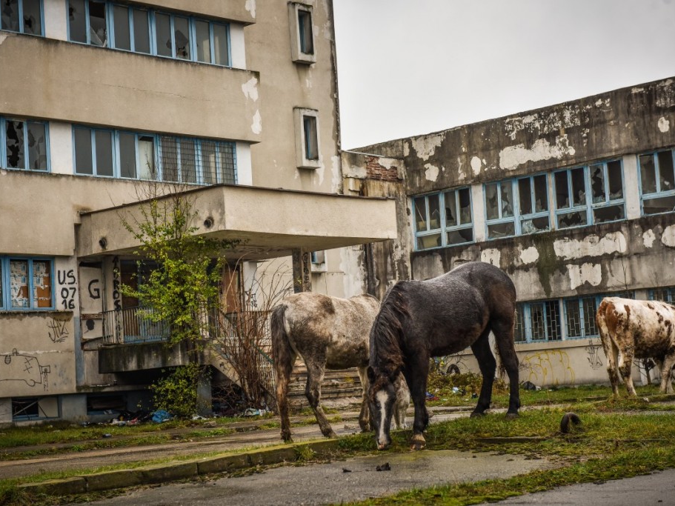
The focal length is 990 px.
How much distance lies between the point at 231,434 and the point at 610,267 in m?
15.9

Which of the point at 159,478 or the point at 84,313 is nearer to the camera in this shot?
the point at 159,478

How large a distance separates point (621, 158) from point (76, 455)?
20.3 meters

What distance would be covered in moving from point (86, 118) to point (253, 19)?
6987mm

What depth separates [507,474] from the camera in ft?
29.3

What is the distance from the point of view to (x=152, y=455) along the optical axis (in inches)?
547

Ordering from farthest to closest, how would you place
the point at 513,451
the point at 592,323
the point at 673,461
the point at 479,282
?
1. the point at 592,323
2. the point at 479,282
3. the point at 513,451
4. the point at 673,461

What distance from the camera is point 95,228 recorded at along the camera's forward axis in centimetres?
2611

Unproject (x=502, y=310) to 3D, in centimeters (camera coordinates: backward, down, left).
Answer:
(-1439, 83, -242)

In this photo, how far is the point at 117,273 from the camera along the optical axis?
26930mm

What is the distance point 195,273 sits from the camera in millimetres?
24833

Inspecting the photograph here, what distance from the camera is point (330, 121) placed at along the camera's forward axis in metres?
34.2

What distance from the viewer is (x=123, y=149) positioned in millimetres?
27805

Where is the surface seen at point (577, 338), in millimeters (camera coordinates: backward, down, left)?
(-30727, 2662, -7500)

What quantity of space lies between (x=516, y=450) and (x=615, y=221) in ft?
67.9

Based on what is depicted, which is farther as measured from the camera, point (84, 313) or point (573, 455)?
point (84, 313)

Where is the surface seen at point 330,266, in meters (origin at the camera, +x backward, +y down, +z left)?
(-34.19, 0.46, 0.26)

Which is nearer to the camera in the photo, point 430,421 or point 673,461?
point 673,461

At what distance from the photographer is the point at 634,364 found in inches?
1004

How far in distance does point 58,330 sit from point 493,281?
14893 mm

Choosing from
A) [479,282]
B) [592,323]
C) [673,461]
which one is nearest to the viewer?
[673,461]

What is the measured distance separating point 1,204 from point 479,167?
51.6 feet

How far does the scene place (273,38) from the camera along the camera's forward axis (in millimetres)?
32783
